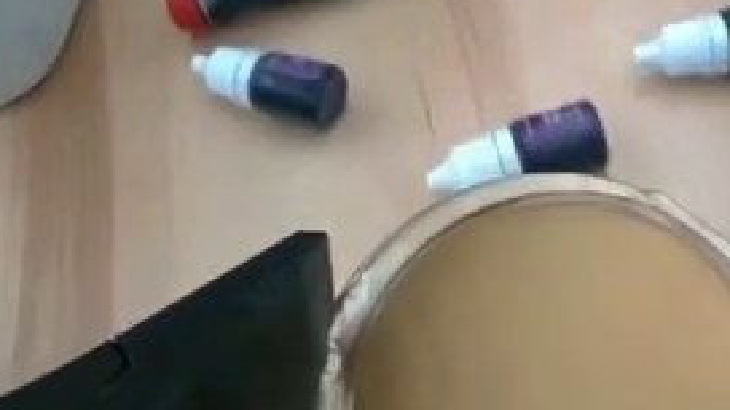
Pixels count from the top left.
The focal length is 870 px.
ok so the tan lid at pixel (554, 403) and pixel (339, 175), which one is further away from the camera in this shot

pixel (339, 175)

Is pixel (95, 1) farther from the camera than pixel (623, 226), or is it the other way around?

pixel (95, 1)

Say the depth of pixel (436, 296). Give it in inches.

4.1

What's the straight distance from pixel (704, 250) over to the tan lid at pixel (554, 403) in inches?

1.0

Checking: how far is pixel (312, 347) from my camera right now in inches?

4.0

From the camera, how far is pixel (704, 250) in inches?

4.0

